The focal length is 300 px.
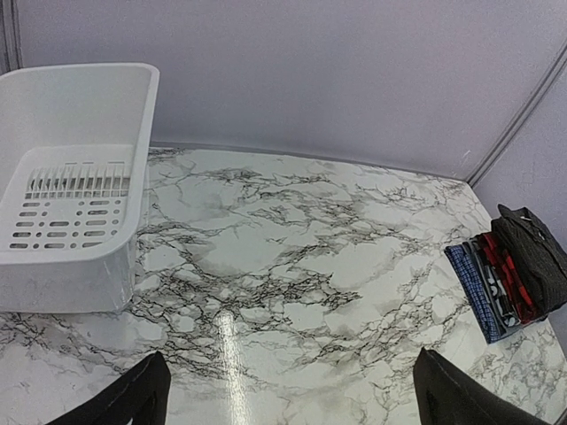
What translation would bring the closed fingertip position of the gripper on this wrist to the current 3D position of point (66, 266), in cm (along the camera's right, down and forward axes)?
(-16.4, -1.8, 8.3)

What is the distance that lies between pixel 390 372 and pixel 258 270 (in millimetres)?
237

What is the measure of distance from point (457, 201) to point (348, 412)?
0.627 meters

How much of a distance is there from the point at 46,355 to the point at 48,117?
36.8 cm

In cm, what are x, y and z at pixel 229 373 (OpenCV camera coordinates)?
(-6.9, 17.8, 30.8)

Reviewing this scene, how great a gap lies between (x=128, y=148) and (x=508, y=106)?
0.926m

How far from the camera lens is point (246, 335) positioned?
0.346 m

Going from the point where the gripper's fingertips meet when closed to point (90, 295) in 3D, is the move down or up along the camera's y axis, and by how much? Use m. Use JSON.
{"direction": "down", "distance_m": 0.021}

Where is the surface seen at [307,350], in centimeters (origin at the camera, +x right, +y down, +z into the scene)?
(2.4, 16.8, 35.5)

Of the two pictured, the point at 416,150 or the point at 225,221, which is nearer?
the point at 225,221

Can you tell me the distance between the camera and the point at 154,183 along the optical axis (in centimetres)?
45.7

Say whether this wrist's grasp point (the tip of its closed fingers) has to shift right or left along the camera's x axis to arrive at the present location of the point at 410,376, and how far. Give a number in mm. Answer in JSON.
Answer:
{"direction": "right", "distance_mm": 173}

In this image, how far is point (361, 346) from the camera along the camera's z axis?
37.8cm

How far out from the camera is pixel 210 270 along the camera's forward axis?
390mm

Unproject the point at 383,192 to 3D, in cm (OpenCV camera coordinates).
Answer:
(20.6, -5.6, 63.0)

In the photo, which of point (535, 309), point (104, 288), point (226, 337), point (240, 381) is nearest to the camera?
point (104, 288)

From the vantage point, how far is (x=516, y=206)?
706 mm

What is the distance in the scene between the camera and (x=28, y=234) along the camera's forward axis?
0.302 metres

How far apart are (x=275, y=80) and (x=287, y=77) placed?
0.023 meters

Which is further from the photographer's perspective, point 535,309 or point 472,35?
point 472,35

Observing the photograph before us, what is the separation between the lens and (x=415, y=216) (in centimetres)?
61.0

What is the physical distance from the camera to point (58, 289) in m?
0.207

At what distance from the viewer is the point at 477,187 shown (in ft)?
2.771

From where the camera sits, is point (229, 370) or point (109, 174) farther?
point (109, 174)

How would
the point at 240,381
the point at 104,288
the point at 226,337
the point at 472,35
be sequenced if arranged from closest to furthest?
the point at 104,288 < the point at 240,381 < the point at 226,337 < the point at 472,35

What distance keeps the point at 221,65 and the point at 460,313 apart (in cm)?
60.9

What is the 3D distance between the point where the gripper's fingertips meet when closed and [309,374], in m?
0.279
